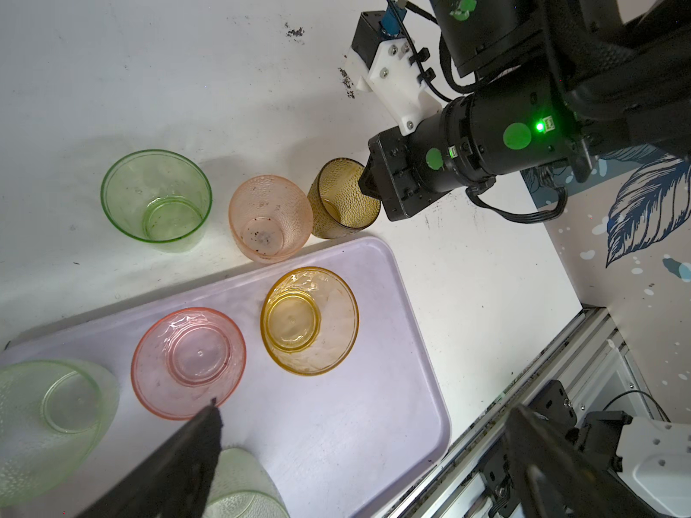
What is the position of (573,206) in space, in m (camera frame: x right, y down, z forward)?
(0.437, -0.094, 0.529)

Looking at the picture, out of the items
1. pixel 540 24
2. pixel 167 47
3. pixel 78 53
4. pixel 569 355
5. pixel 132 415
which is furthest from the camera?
pixel 569 355

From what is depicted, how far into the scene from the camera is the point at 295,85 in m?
0.391

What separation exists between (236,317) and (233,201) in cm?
11.6

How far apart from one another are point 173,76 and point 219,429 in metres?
0.374

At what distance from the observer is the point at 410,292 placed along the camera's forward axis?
1.292ft

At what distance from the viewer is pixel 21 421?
23.4 cm

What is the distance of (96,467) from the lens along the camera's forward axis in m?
0.253

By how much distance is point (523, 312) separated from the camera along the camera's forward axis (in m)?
0.464

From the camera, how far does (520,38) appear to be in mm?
135

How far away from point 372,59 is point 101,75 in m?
0.286

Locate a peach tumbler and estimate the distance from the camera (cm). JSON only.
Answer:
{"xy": [270, 217], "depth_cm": 34.3}

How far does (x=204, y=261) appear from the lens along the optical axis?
314 millimetres

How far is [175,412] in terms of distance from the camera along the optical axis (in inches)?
8.70

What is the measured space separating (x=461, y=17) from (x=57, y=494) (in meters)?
0.412

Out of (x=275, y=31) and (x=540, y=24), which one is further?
(x=275, y=31)

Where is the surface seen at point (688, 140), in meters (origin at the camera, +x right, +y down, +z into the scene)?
(0.133, -0.043, 0.104)
